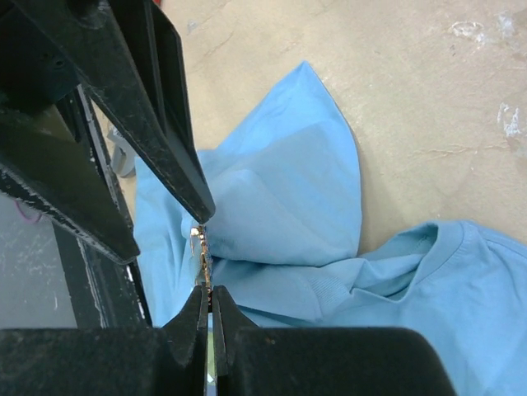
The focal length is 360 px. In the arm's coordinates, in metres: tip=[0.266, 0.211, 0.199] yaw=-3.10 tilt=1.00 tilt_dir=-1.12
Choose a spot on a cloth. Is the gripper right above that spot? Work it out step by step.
Cloth: at (453, 284)
Where the gripper would land: (306, 273)
Offset right in the picture ≈ 0.090 m
Offset up in the picture ≈ -0.009 m
Picture right, in the arm's axes = (cos(yaw), sin(yaw)) = (cos(-3.10), sin(-3.10)) = (-0.999, -0.042)
Picture up, in the arm's axes = (-sin(yaw), cos(yaw)) = (0.042, -0.999)
Move = offset right * picture right + offset up * picture up = 0.090 * (-0.999, -0.042) + (-0.009) * (0.042, -0.999) = (-0.090, 0.005) m
Target = tip + move = (0.266, 0.211) + (-0.090, 0.005) = (0.176, 0.216) m
Length of the move = sqrt((-0.090)^2 + 0.005^2) = 0.090 m
Lined up (within 0.02 m)? 0.090 >= 0.02, so no
